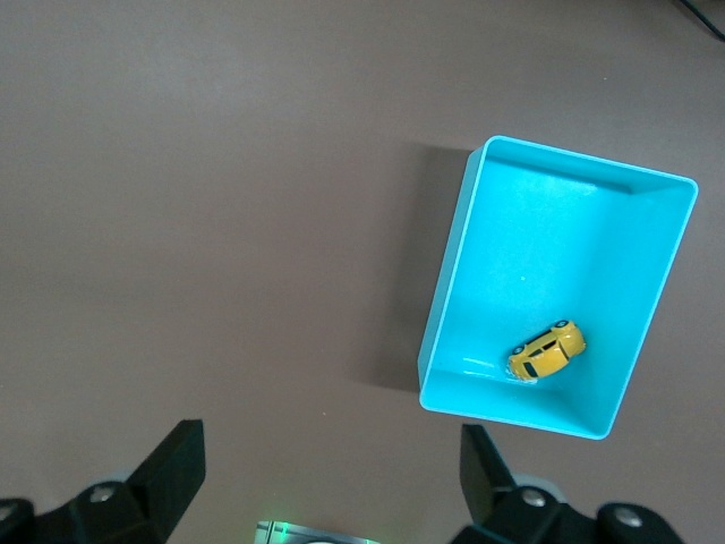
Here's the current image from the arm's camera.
- estimated width of the car located at (546,350): 0.05m.
- longest side of the car located at (546,350): 0.10m.
- closer: the car located at (546,350) or the bin located at (448,294): The bin.
